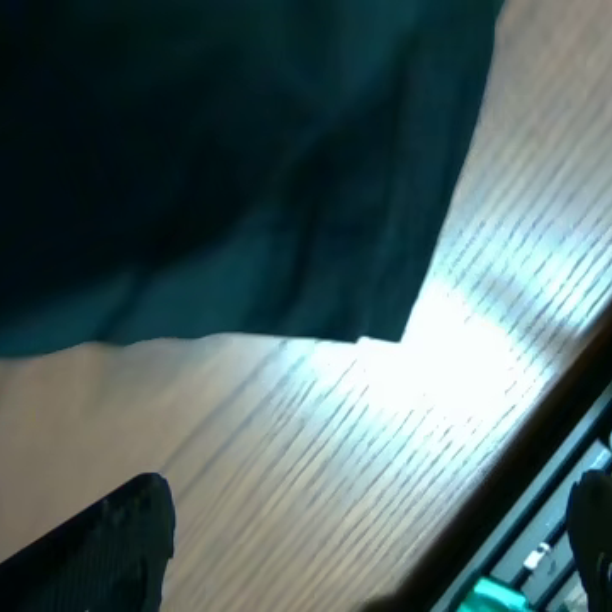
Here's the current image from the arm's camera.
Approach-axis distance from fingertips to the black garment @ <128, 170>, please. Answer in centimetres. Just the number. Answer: 11.8
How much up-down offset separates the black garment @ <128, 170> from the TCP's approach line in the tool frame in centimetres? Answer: up by 3.1
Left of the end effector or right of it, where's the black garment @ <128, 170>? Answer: left
